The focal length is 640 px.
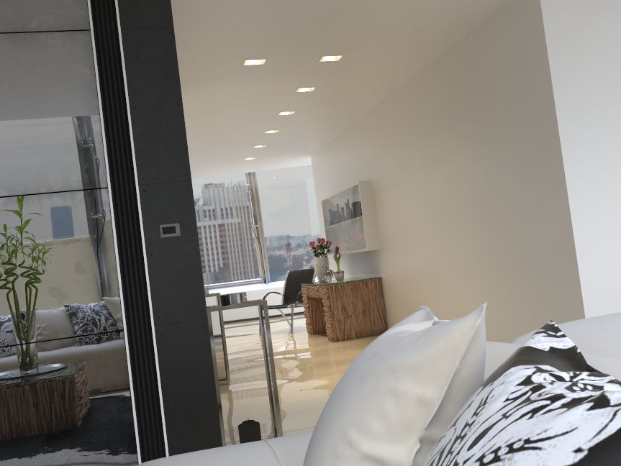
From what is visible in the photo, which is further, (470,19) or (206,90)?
(206,90)

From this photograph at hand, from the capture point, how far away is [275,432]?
11.9 ft

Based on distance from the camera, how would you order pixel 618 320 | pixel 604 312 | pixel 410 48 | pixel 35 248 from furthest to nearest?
pixel 410 48 → pixel 604 312 → pixel 35 248 → pixel 618 320

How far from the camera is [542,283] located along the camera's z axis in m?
5.02

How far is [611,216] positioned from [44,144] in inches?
152

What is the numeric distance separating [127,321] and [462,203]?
3.71 meters

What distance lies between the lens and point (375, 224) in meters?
8.40

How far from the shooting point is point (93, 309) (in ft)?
11.1

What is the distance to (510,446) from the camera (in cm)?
64

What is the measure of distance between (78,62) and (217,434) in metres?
2.18

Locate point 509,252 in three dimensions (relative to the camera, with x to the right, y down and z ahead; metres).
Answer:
(1.68, 0.17, 5.42)

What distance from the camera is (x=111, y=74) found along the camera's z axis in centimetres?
351

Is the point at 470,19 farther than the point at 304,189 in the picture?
No

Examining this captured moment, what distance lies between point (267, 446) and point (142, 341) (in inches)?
63.0

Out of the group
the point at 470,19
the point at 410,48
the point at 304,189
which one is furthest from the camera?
the point at 304,189

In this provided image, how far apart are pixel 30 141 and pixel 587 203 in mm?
3726

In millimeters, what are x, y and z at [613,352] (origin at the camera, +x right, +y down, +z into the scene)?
(545, 216, 1159)

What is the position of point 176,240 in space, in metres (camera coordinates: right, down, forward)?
(-0.74, 0.04, 3.51)

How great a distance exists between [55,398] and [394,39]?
4018 millimetres

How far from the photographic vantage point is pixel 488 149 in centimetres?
556

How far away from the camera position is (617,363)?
3.16ft

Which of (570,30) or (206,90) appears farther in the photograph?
(206,90)

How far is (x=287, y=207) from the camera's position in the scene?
13.5 m
